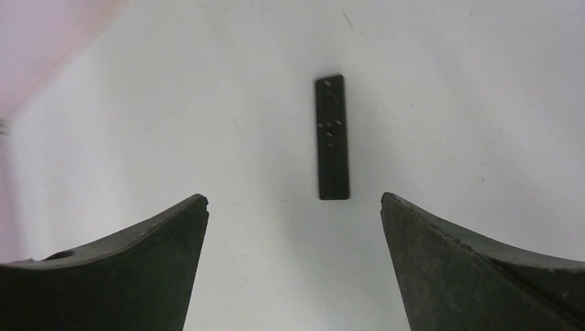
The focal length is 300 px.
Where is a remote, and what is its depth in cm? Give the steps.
Position in the image: (330, 89)
Endpoints: (329, 76), (334, 199)
Size in pixels = √((334 − 329)² + (199 − 76)²) = 123 px
Physical size ≈ 15.5 cm
Distance = focal length × physical size / size in pixels = 300 × 15.5 / 123 = 37.8 cm
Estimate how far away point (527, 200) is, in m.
0.279
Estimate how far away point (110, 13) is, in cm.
59.5
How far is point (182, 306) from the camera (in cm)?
11.7
